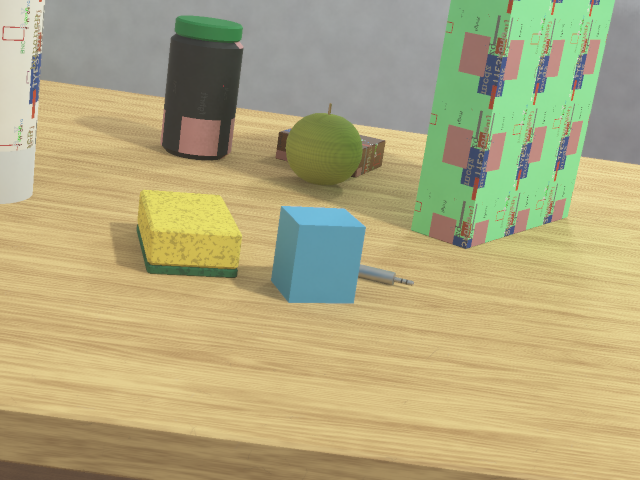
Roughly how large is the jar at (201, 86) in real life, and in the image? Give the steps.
Physical size: about 13.0 cm
Edge pixels: (194, 159), (209, 18)
Size in pixels = sqrt((209 - 194)^2 + (159 - 18)^2) = 142 px
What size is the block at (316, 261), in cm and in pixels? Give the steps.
Physical size: about 6.3 cm
Edge pixels: (311, 302), (324, 208)
Size in pixels = sqrt((324 - 311)^2 + (302 - 208)^2) = 95 px
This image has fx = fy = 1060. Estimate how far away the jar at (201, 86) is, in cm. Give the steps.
Distance from the camera = focal length * physical size / size in pixels = 1060 * 13.0 / 142 = 97.0 cm
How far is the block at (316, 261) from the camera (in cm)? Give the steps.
Distance from the camera = focal length * physical size / size in pixels = 1060 * 6.3 / 95 = 70.3 cm
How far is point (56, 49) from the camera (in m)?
4.153
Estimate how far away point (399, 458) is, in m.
0.499
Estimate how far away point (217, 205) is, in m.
0.748
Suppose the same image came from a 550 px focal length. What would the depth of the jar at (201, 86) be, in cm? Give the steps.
Distance from the camera = focal length * physical size / size in pixels = 550 * 13.0 / 142 = 50.4 cm
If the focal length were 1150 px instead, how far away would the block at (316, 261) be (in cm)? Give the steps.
Distance from the camera = focal length * physical size / size in pixels = 1150 * 6.3 / 95 = 76.3 cm
